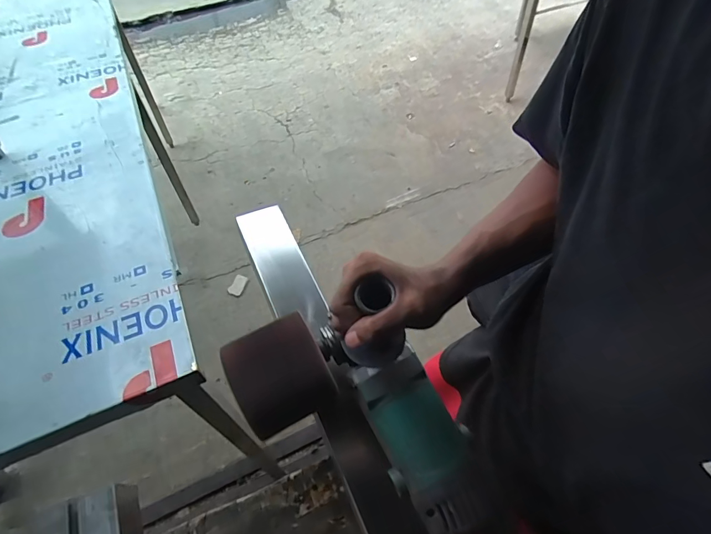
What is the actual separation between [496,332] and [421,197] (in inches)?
63.23

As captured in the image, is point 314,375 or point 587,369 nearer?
point 587,369

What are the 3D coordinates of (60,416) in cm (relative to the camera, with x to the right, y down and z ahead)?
(-37.8, 19.1, 51.1)

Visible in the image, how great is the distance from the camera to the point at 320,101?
2.424m

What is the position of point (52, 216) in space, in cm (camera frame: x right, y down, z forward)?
(-56.2, -9.3, 74.0)

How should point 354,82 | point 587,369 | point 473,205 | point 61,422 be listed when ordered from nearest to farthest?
point 587,369, point 61,422, point 473,205, point 354,82

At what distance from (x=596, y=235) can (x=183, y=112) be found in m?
2.585

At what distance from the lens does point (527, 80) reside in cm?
251.4

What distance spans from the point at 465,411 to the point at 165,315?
17.88 inches

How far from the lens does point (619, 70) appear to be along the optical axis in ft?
0.820

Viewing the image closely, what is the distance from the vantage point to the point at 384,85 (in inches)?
99.18

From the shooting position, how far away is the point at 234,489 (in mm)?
1206

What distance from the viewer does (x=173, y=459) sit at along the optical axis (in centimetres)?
124.8

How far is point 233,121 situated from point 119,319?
203.4 centimetres

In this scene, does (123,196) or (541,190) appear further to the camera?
(123,196)

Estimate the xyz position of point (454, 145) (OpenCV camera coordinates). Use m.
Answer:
(0.547, -0.673, 2.209)

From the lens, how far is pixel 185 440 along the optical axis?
1.292 meters

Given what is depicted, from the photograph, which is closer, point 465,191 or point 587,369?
point 587,369

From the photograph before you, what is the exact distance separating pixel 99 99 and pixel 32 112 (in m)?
0.155

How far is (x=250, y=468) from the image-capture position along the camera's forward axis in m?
1.229

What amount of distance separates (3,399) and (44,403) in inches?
2.37

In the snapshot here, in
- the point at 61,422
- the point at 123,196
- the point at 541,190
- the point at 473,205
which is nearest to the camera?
the point at 541,190

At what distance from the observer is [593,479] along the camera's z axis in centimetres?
31.8
